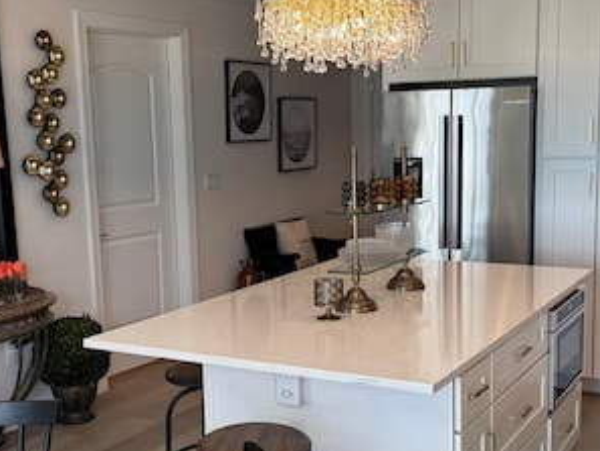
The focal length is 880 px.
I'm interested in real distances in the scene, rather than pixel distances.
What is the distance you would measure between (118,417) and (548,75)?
3.00m

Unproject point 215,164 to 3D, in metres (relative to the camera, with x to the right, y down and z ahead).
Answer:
(-0.59, -0.42, 6.13)

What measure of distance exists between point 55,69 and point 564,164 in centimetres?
283

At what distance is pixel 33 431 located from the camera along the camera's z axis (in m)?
4.73

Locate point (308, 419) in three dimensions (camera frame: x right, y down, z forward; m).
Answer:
(0.03, 0.62, 2.77)

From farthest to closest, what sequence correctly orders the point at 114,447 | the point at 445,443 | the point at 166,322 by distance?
the point at 114,447 → the point at 166,322 → the point at 445,443

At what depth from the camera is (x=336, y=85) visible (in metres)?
7.61

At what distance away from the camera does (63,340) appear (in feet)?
14.7

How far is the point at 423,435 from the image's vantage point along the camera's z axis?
101 inches

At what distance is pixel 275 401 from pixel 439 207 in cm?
256

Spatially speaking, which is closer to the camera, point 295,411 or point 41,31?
point 295,411

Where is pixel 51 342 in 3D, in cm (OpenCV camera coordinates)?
(-127, 60, 449)

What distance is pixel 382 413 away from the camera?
2623mm

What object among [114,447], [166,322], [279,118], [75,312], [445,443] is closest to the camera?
[445,443]

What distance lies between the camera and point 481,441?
267 centimetres

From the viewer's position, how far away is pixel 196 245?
596 centimetres

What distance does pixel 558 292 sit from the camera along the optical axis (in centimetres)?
340

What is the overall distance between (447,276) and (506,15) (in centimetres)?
184

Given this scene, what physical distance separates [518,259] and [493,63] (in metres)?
1.12

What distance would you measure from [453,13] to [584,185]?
1239 millimetres

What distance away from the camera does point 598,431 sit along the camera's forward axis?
14.2 feet

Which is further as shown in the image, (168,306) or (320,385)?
(168,306)

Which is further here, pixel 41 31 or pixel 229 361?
pixel 41 31
